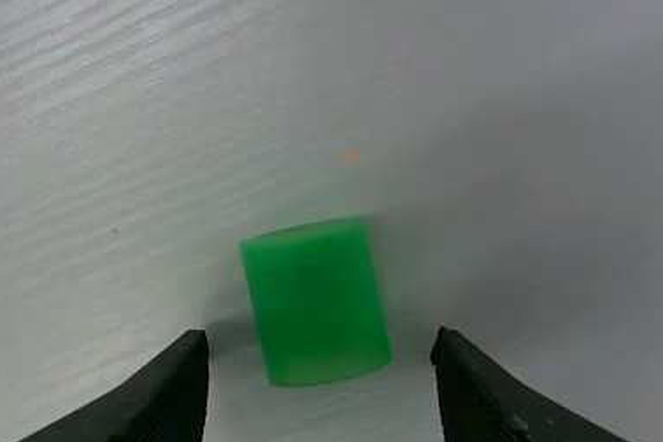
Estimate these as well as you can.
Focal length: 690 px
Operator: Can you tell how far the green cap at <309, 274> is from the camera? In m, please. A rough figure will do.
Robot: The depth is 0.14m.
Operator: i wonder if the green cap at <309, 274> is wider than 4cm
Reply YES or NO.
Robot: NO
